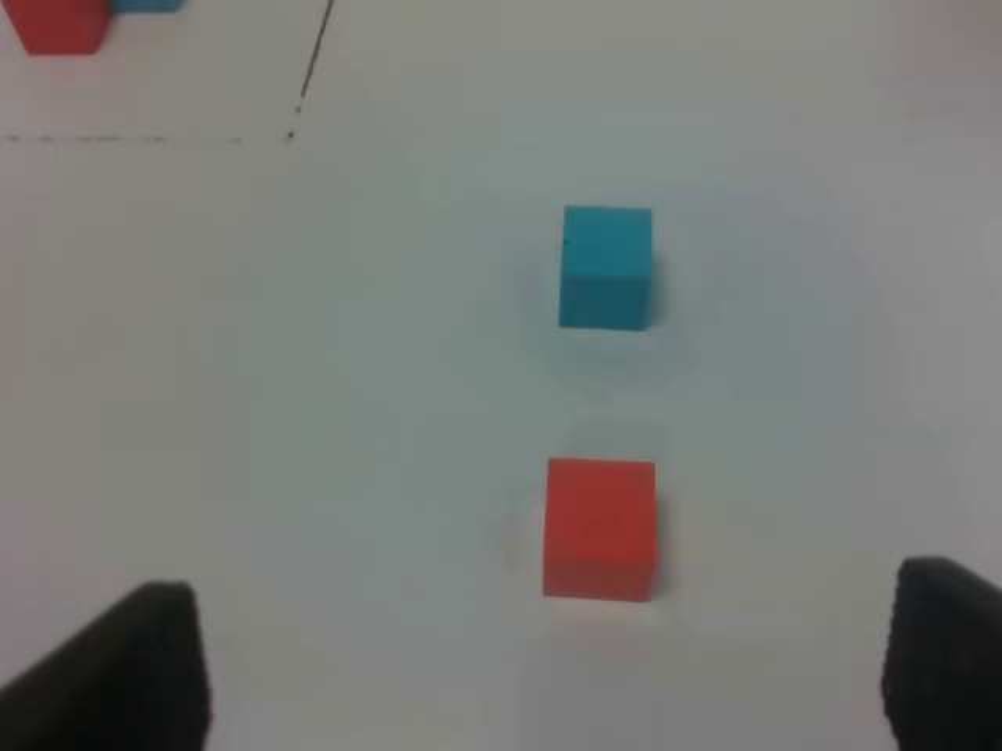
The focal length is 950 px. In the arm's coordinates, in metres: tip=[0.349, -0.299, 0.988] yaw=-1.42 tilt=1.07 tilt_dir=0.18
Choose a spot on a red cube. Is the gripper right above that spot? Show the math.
Red cube: at (600, 526)
Where the gripper would land: below the image
Offset right in the image ~ 0.030 m
Offset up in the image ~ 0.120 m
Image right, in the arm's axes = (cos(yaw), sin(yaw)) = (cos(-1.42), sin(-1.42)) = (0.150, -0.989)
Image up, in the arm's axes = (-sin(yaw), cos(yaw)) = (0.989, 0.150)
Move = offset right * image right + offset up * image up = 0.030 * (0.150, -0.989) + 0.120 * (0.989, 0.150) = (0.123, -0.012) m
Target = tip + move = (0.349, -0.299) + (0.123, -0.012) = (0.472, -0.311) m
Length of the move = sqrt(0.123**2 + (-0.012)**2) = 0.124 m
Lined up (within 0.02 m)? 0.124 >= 0.02, so no
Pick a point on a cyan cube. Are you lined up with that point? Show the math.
Cyan cube: at (606, 265)
Where the gripper would land: below the image
Offset right in the image ~ 0.043 m
Offset up in the image ~ 0.243 m
Image right, in the arm's axes = (cos(yaw), sin(yaw)) = (cos(-1.42), sin(-1.42)) = (0.150, -0.989)
Image up, in the arm's axes = (-sin(yaw), cos(yaw)) = (0.989, 0.150)
Move = offset right * image right + offset up * image up = 0.043 * (0.150, -0.989) + 0.243 * (0.989, 0.150) = (0.247, -0.006) m
Target = tip + move = (0.349, -0.299) + (0.247, -0.006) = (0.596, -0.305) m
Length of the move = sqrt(0.247**2 + (-0.006)**2) = 0.247 m
Lined up (within 0.02 m)? 0.247 >= 0.02, so no
